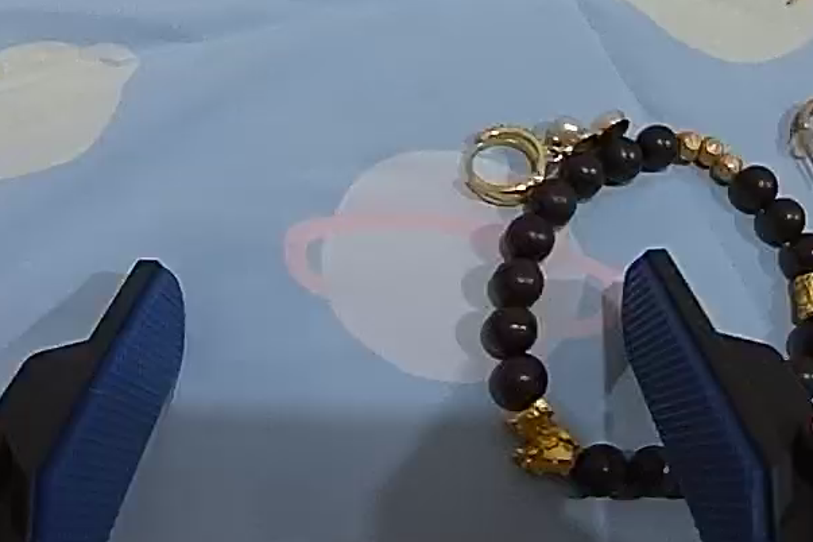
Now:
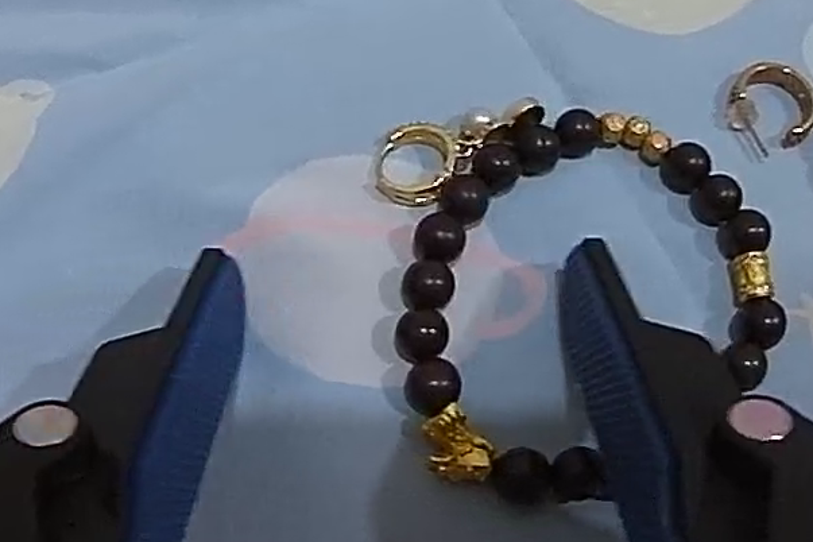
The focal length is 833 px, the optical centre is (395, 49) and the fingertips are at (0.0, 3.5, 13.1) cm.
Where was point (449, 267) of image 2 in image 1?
[538, 267]
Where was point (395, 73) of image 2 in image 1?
[481, 74]
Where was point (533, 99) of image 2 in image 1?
[620, 112]
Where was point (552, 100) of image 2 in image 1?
[634, 114]
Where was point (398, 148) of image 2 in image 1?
[487, 148]
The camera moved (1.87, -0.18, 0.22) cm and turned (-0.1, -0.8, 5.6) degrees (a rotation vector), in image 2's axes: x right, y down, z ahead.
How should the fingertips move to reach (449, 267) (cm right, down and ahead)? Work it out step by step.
Same point in image 1: (538, 267)
Lens distortion: small
Without the rotation = (538, 267) rotated by (0.1, 0.8, -5.6) degrees = (571, 250)
Disparity in x = 571 - 449 = 122 px
Pixels from centre = 571 - 395 = 176 px
Depth = (focal length * move right - pixels from centre * move ahead) / disparity = (833 * 1.87 - 176 * 0.22) / 122 = (1557.71 - 38.72) / 122 = 1518.99 / 122 = 12.5 cm
Right of the camera = (x - centre x) * depth / focal length = (449 - 395) * 12.5 / 833 = 0.8 cm
Down from the camera = (y - centre y) * depth / focal length = (267 - 49) * 12.5 / 833 = 3.3 cm
Offset = (right, down, depth) - fingertips = (0.8, 3.3, 12.5) - (0.0, 3.5, 13.1) = (0.8, -0.2, -0.6) cm
Would closing now pinch that exact spot? yes
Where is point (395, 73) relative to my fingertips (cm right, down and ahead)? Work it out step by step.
Same point in image 1: (481, 74)
Lens distortion: small
Without the rotation = (481, 74) rotated by (0.1, 0.8, -5.6) degrees = (495, 63)
Disparity in x = 495 - 395 = 100 px
Pixels from centre = 495 - 395 = 100 px
Depth = (focal length * move right - pixels from centre * move ahead) / disparity = (833 * 1.87 - 100 * 0.22) / 100 = (1557.71 - 22) / 100 = 1535.71 / 100 = 15.4 cm
Right of the camera = (x - centre x) * depth / focal length = (395 - 395) * 15.4 / 833 = 0.0 cm
Down from the camera = (y - centre y) * depth / focal length = (73 - 49) * 15.4 / 833 = 0.4 cm
Offset = (right, down, depth) - fingertips = (0.0, 0.4, 15.4) - (0.0, 3.5, 13.1) = (0.0, -3.1, 2.3) cm
Would closing now pinch that exact spot? no
